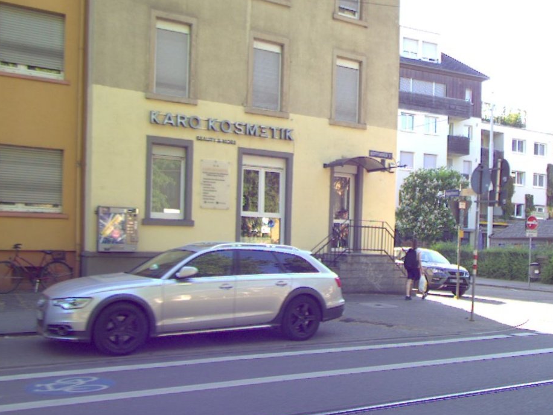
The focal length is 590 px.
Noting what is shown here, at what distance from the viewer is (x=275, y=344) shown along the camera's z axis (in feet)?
29.1

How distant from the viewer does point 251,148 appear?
16.2 meters

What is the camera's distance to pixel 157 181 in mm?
15148

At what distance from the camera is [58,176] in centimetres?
1462

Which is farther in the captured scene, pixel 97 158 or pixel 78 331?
pixel 97 158

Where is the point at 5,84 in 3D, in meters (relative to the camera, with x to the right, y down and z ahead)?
(-6.19, -2.69, 14.16)

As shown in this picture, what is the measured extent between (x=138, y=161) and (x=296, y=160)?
446 cm

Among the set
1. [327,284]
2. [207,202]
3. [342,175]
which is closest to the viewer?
[327,284]

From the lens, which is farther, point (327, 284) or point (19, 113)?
point (19, 113)

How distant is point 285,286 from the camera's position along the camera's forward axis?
31.1 ft

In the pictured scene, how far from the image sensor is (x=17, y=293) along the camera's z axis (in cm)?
1263

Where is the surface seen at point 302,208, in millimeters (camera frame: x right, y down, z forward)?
(752, 45, 16889)

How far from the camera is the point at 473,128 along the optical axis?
49.1 metres

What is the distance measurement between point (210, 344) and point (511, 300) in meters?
11.2

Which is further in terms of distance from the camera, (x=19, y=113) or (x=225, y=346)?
(x=19, y=113)

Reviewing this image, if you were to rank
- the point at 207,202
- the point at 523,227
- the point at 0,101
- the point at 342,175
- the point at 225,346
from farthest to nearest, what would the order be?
the point at 523,227
the point at 342,175
the point at 207,202
the point at 0,101
the point at 225,346

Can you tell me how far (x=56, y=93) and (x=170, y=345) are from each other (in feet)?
28.1

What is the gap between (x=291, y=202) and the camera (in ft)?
54.9

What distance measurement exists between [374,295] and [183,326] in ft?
23.5

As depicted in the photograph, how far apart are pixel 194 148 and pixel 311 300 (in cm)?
701

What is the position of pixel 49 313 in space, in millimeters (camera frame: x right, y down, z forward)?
(-2982, 1351, 7919)

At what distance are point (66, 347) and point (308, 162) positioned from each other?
10.1m

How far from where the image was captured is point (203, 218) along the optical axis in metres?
15.5
